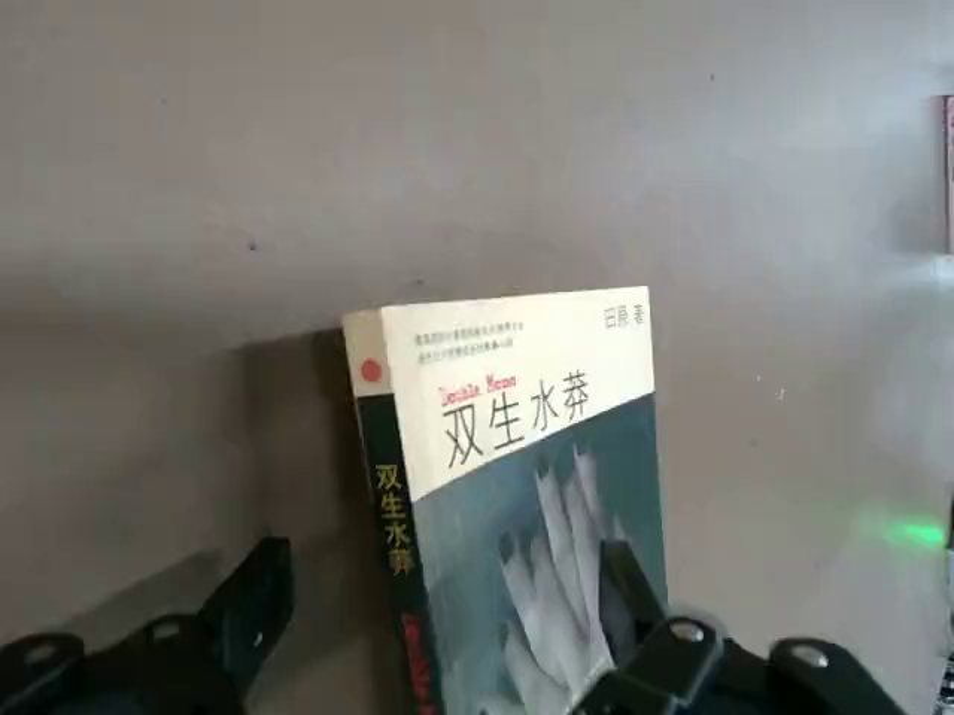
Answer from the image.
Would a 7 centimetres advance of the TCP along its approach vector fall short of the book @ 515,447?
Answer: no
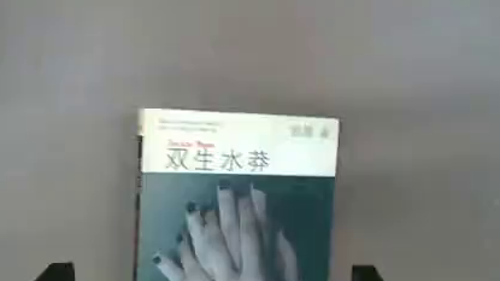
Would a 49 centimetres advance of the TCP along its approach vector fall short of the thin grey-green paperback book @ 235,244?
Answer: no
